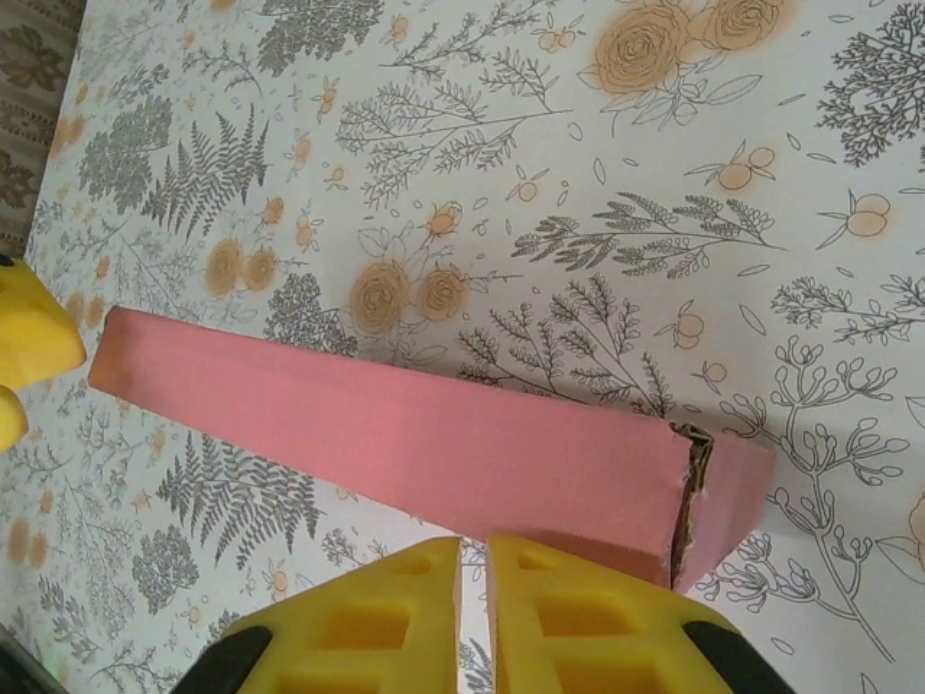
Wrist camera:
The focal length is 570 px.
(1) How far from the tips of my gripper is the box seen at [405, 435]? In millimeters, please.
Solution: 32 mm
